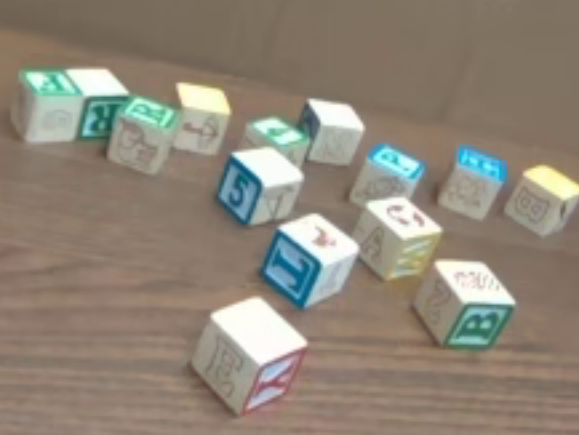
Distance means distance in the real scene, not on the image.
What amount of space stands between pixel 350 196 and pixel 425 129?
16.3 cm

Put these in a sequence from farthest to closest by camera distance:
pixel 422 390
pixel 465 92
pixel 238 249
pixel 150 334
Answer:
pixel 465 92 → pixel 238 249 → pixel 422 390 → pixel 150 334

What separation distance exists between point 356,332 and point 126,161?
0.518ft

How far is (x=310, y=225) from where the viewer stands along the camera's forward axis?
434 millimetres

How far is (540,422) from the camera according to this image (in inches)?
16.53

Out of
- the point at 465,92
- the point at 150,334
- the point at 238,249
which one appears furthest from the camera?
the point at 465,92

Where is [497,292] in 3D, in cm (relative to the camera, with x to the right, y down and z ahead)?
(9.7, 3.5, 44.3)

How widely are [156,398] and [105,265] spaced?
83 millimetres

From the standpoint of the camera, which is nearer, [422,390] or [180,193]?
[422,390]

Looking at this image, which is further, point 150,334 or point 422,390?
point 422,390

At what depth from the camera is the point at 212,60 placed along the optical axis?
641 millimetres

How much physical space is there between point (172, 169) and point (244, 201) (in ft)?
0.178

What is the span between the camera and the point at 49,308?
367 millimetres

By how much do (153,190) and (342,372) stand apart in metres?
0.146

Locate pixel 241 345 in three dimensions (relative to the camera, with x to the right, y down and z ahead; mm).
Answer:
(-20, 49, 344)

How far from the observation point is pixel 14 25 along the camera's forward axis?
60.4 cm

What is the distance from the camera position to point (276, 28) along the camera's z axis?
24.96 inches

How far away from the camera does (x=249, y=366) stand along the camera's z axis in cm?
34.3

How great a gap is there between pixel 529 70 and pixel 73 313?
1.451 feet

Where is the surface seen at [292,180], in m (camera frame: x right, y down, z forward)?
(0.000, -0.020, 0.471)

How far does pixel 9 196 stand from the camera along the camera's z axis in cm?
42.2

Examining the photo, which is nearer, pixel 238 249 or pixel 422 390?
pixel 422 390

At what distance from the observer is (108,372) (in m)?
0.349
